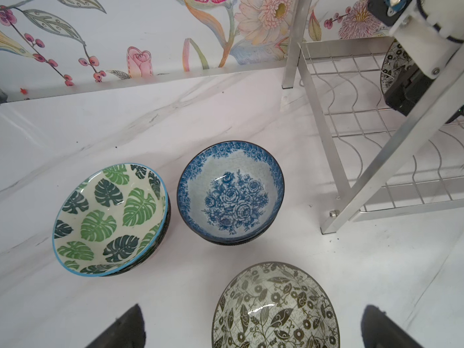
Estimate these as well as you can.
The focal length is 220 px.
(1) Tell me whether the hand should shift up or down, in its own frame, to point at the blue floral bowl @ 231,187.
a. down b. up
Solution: a.
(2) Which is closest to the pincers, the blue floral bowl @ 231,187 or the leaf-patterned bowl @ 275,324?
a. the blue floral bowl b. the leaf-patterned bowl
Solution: b.
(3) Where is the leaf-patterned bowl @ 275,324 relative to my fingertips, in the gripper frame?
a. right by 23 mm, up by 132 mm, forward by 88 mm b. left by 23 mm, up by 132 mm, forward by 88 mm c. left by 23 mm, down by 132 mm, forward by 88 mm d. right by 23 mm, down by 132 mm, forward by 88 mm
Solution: d.
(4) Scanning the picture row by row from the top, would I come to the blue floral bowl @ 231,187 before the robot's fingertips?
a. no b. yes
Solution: b.
